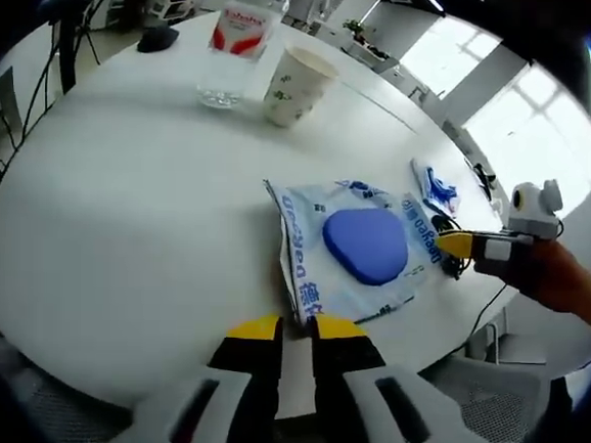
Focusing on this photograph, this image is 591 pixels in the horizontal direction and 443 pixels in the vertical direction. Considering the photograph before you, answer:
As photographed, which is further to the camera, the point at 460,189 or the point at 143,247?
the point at 460,189

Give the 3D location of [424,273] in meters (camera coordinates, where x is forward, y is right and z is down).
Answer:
(0.215, 0.152, 0.061)

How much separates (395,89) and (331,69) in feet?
3.221

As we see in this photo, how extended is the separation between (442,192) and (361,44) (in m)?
3.402

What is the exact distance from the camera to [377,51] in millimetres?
2461

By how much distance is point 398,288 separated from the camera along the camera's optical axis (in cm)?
18.3

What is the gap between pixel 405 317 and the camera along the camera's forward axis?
179 mm

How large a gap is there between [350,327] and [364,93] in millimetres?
576

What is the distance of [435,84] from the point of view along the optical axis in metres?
2.578

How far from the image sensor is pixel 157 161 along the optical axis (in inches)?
5.42

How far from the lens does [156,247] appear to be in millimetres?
113

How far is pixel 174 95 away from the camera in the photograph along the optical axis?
0.175 meters

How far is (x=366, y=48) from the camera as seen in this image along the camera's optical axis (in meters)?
2.361

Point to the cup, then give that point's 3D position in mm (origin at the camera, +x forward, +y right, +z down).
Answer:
(297, 84), at (173, 1, -129)

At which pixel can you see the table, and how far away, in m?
(148, 182), 0.127 m

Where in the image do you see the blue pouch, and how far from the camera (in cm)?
[358, 246], 17.5 cm

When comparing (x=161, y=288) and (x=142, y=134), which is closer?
(x=161, y=288)

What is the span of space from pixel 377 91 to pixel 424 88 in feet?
11.349

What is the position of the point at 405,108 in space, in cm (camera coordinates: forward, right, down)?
(68.9, 43.4, -44.6)
